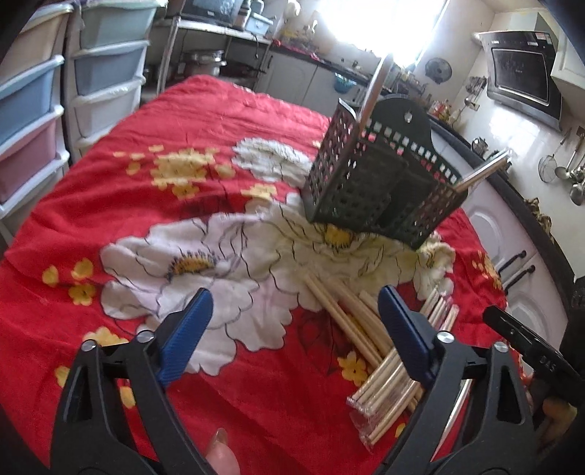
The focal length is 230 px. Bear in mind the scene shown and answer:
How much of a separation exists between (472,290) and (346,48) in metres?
2.380

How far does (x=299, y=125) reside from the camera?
1.392 feet

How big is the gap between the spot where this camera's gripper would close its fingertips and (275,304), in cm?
3.6

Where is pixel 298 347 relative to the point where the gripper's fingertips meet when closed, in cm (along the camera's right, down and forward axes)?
(0.5, 4.4, 1.1)

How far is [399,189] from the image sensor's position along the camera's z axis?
20.8cm

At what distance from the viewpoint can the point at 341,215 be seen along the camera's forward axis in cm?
22.7

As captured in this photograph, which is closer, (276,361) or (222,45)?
(276,361)

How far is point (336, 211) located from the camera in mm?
225

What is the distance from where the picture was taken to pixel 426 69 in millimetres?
1515

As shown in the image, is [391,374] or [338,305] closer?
[391,374]

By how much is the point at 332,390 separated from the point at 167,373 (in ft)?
0.375

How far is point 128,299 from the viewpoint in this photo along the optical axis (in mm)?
115

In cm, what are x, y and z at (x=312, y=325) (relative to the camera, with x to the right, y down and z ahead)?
(1.6, 6.9, 15.8)

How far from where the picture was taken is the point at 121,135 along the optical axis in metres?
0.217

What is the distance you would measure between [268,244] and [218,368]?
11.0cm

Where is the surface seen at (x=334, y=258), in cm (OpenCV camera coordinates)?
(4.0, 2.4, 20.8)

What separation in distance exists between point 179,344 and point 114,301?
8.5 cm

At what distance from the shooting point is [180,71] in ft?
2.902

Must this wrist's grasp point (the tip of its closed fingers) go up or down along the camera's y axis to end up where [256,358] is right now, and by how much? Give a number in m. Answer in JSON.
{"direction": "down", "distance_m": 0.045}

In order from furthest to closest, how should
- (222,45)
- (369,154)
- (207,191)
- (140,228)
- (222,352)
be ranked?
(222,45) → (207,191) → (369,154) → (140,228) → (222,352)

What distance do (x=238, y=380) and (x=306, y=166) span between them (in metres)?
0.264

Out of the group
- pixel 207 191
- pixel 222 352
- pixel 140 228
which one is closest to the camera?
pixel 222 352

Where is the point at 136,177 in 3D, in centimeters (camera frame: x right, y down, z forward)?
(-15.6, -5.6, 18.2)

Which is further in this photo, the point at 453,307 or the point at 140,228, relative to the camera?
the point at 453,307

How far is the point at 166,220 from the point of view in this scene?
17.4cm

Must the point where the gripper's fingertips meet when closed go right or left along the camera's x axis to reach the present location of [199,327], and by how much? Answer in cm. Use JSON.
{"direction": "left", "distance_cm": 4.1}

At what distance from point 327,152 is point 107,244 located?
0.698ft
